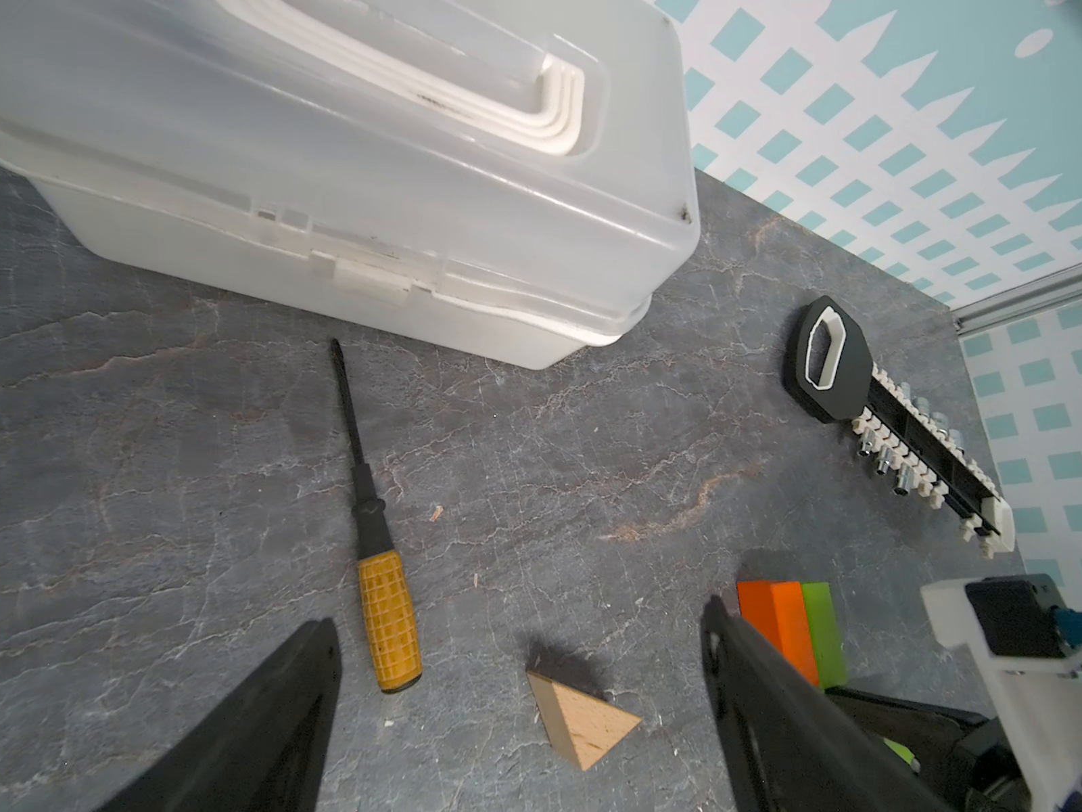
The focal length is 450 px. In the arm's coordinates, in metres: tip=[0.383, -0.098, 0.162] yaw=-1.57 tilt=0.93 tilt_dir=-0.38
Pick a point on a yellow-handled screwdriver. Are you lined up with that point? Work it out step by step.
Yellow-handled screwdriver: at (388, 619)
Where the gripper would land if it went straight down: (388, 616)
Error right in the image: about 0.000 m
Error up in the image: about -0.001 m
Image right, in the arm's axes = (cos(yaw), sin(yaw)) = (cos(-1.57), sin(-1.57)) = (0.001, -1.000)
Image up, in the arm's axes = (-sin(yaw), cos(yaw)) = (1.000, 0.001)
Move = error right * image right + error up * image up = 0.000 * (0.001, -1.000) + (-0.001) * (1.000, 0.001) = (-0.001, 0.000) m
New position = tip + move = (0.383, -0.098) + (-0.001, 0.000) = (0.382, -0.098) m
Length of the move = sqrt((-0.001)^2 + 0.000^2) = 0.001 m
Lined up (within 0.02 m)? 0.001 < 0.02, so yes
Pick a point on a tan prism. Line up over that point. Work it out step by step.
Tan prism: at (581, 716)
Where the gripper would land if it went straight down: (388, 616)
Error right in the image: about 0.096 m
Error up in the image: about -0.044 m
Image right, in the arm's axes = (cos(yaw), sin(yaw)) = (cos(-1.57), sin(-1.57)) = (0.001, -1.000)
Image up, in the arm's axes = (-sin(yaw), cos(yaw)) = (1.000, 0.001)
Move = error right * image right + error up * image up = 0.096 * (0.001, -1.000) + (-0.044) * (1.000, 0.001) = (-0.044, -0.096) m
New position = tip + move = (0.383, -0.098) + (-0.044, -0.096) = (0.339, -0.194) m
Length of the move = sqrt((-0.044)^2 + (-0.096)^2) = 0.106 m
Lined up to begin with (within 0.02 m)? 0.106 >= 0.02, so no
